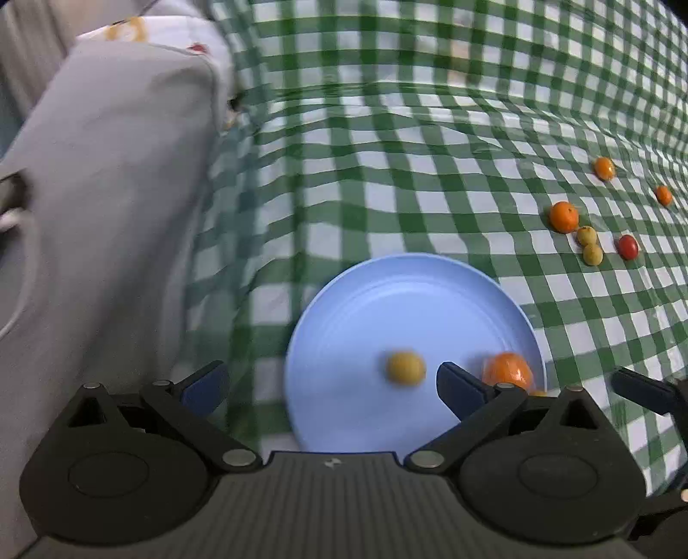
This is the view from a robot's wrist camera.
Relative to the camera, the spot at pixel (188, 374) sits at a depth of 19.9 centimetres.
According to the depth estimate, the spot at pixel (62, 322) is 13.0 centimetres from the camera.
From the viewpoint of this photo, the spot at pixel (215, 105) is 33.9 centimetres away.
